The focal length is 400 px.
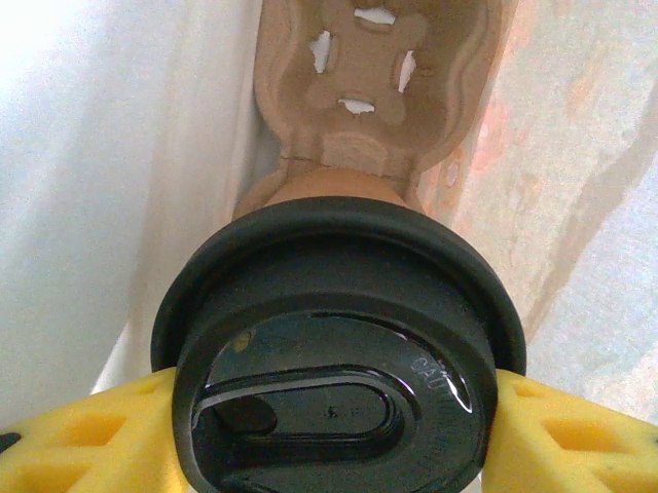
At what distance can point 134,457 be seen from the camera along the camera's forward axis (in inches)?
2.54

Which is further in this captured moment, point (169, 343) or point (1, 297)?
point (1, 297)

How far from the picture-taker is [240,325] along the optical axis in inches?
2.76

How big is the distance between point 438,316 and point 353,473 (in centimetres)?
4.2

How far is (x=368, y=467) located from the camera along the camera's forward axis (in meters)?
0.08

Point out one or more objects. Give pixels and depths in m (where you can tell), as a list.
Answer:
- takeout coffee [329, 308]: 0.068 m
- pulp cup carrier [361, 72]
- black lid [339, 411]: 0.082 m

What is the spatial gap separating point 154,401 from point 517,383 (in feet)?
0.24

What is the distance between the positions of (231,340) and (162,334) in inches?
0.99

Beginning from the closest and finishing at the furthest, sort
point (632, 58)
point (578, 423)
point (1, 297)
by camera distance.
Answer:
point (578, 423) → point (632, 58) → point (1, 297)

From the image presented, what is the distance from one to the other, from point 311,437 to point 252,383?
0.02 m

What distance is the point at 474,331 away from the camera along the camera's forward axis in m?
0.07

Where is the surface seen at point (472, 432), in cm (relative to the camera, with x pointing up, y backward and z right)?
(-3.7, -7.8, 2.8)

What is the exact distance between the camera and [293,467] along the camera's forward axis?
0.08 m

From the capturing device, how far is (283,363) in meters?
0.07

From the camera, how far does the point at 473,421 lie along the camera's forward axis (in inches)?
3.01

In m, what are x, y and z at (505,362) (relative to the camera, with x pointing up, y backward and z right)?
(-0.027, -0.091, 0.040)

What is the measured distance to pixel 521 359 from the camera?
0.295 feet

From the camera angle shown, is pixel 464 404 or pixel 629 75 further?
pixel 629 75
